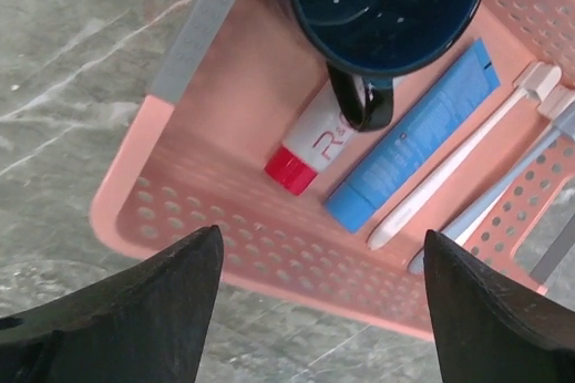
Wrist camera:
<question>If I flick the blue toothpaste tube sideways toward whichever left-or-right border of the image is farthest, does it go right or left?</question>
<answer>Left</answer>
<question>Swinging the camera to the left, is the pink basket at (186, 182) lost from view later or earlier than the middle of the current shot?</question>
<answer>Later</answer>
